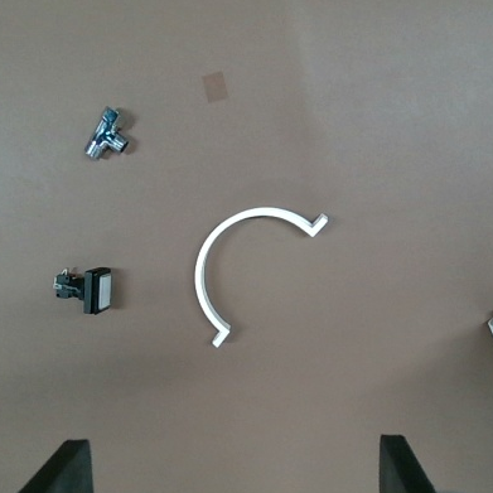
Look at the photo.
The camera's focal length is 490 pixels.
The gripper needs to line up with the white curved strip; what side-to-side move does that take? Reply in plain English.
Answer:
The side offset from the fingertips to the white curved strip works out to 0.3 centimeters to the right.
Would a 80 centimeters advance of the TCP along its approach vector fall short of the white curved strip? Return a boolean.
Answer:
false
